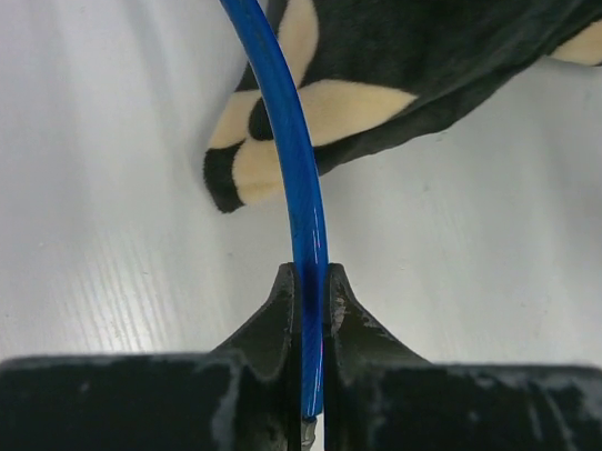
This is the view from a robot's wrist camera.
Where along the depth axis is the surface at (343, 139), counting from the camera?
~0.234 m
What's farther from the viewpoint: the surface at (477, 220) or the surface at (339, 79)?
the surface at (477, 220)
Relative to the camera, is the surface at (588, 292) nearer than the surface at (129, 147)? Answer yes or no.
no
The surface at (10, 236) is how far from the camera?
~0.242 m
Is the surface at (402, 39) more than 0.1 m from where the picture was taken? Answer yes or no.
yes
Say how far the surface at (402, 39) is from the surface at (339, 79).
~0.034 m
